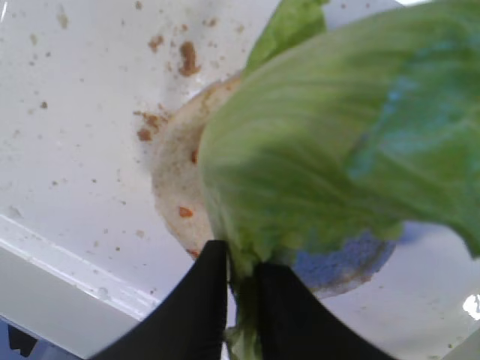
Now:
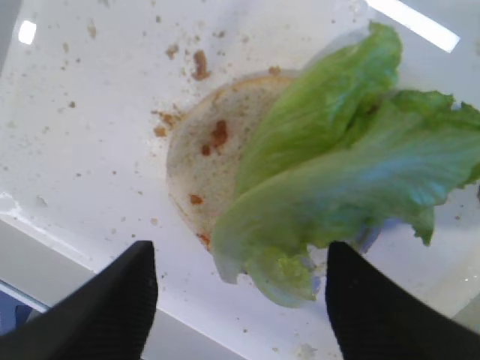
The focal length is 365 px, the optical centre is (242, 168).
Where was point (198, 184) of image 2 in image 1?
[187, 196]
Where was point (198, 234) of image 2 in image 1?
[189, 250]
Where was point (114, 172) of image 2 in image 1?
[94, 181]
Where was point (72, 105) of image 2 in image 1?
[44, 105]
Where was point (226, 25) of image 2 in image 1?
[217, 12]
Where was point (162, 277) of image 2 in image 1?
[151, 292]
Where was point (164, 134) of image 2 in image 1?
[149, 138]
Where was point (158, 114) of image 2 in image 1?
[141, 115]
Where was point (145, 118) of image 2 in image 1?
[126, 120]
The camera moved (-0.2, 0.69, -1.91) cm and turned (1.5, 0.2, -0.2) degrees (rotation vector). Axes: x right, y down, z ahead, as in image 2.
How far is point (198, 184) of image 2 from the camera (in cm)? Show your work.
Same point in image 1: (187, 196)
Lens distortion: small
With the camera's turn undone = (187, 196) rotated by (-1.5, -0.2, 0.2) degrees = (185, 205)
Disparity in y = 205 - 184 = 21 px
Pixels from centre = 205 - 168 = 37 px
Depth = (focal length * move down - pixels from centre * move ahead) / disparity = (365 * 0.69 - 37 * (-1.91)) / 21 = (251.85 - (-70.67)) / 21 = 322.52 / 21 = 15.4 cm
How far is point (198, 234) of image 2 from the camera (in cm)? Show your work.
Same point in image 1: (189, 250)
Lens distortion: small
With the camera's turn undone = (189, 250) rotated by (-1.5, -0.2, 0.2) degrees = (187, 260)
Disparity in y = 260 - 234 = 26 px
Pixels from centre = 260 - 168 = 92 px
Depth = (focal length * move down - pixels from centre * move ahead) / disparity = (365 * 0.69 - 92 * (-1.91)) / 26 = (251.85 - (-175.72)) / 26 = 427.57 / 26 = 16.4 cm
